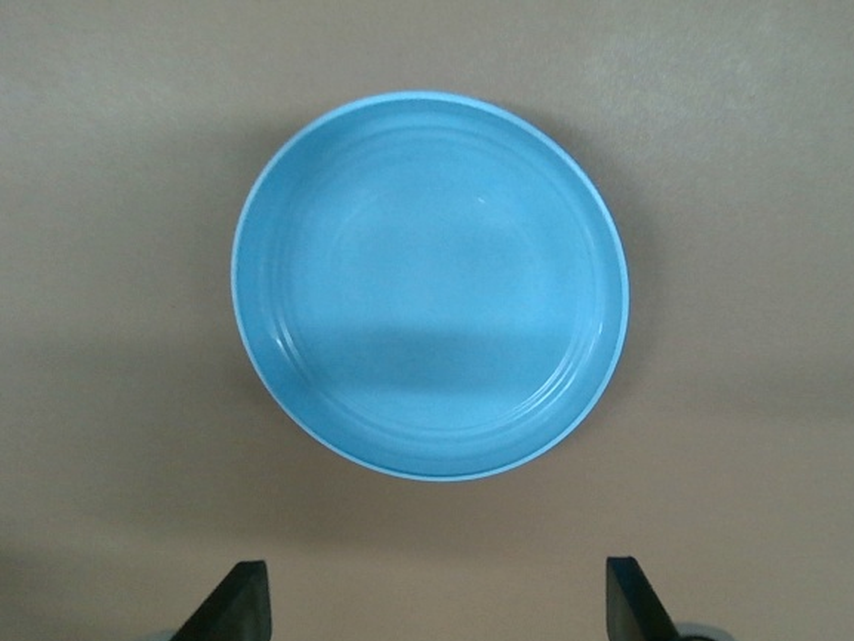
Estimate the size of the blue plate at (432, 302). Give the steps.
Actual span ≈ 19.4 cm
Edge pixels: (249, 195), (609, 375)
Span in the image = √((609 − 249)² + (375 − 195)²) = 402 px
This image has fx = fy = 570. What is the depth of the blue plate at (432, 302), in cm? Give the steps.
Depth = focal length × actual span / span in the image = 570 × 19.4 / 402 = 27.5 cm
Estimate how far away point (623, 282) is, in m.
0.265
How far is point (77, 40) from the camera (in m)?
0.278
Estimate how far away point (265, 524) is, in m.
0.374
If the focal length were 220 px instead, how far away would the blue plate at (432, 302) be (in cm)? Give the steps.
Depth = focal length × actual span / span in the image = 220 × 19.4 / 402 = 10.6 cm
